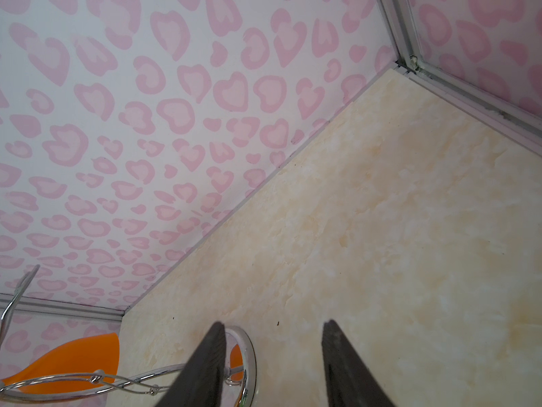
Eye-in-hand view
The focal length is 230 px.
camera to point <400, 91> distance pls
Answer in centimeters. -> Maybe 41.7 cm.
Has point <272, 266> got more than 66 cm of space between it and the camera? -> no
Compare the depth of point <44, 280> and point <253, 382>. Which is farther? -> The more distant is point <44, 280>.
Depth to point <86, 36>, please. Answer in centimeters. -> 36.0 cm, roughly.
